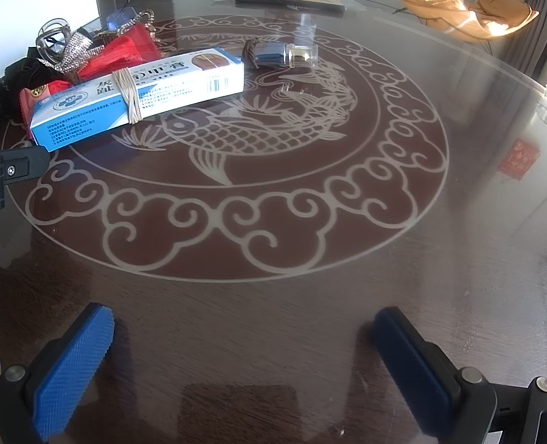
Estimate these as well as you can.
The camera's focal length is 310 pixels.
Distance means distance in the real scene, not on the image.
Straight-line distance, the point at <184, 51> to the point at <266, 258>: 0.221 metres.
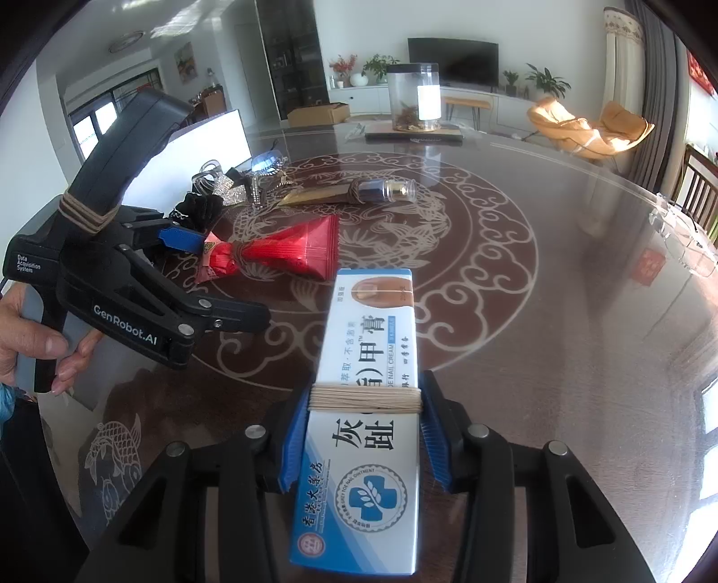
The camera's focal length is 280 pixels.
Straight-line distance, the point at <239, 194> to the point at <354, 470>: 0.310 metres.
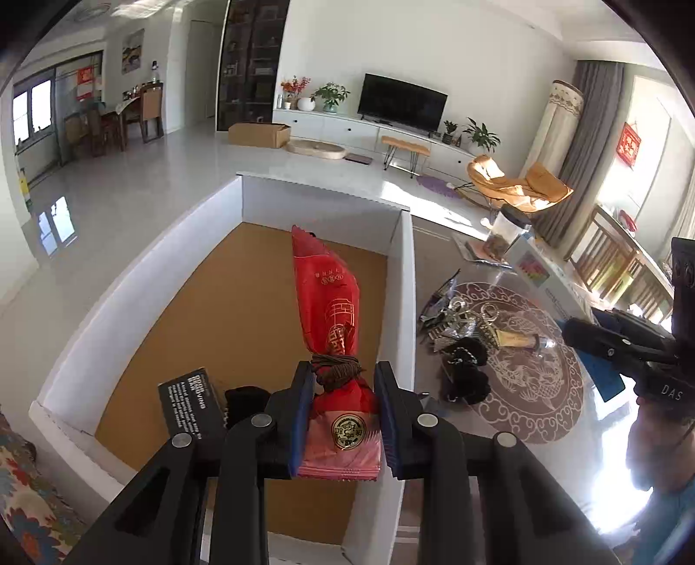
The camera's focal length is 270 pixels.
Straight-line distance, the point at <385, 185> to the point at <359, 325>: 2.008 metres.
